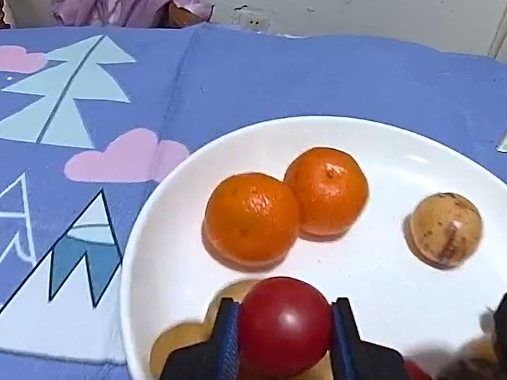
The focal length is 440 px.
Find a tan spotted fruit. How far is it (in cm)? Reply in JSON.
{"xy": [445, 229], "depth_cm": 23.4}
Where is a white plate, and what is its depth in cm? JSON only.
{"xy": [505, 190], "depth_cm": 27.1}
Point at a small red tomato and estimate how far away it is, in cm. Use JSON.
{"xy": [285, 324], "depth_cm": 10.8}
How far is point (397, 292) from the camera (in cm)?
23.5
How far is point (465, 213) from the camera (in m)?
0.236
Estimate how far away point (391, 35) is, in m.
1.258
